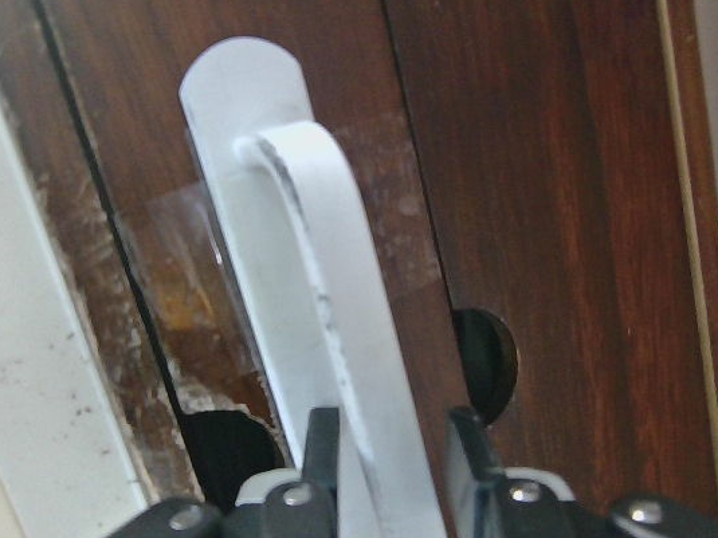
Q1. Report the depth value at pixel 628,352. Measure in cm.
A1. 21 centimeters

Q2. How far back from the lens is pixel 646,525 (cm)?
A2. 10 centimeters

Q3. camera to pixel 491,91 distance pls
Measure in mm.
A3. 179 millimeters

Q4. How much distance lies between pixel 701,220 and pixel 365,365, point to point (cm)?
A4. 15 centimeters

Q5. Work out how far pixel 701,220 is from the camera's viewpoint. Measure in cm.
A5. 22 centimeters

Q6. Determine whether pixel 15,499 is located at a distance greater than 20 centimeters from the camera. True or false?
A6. false

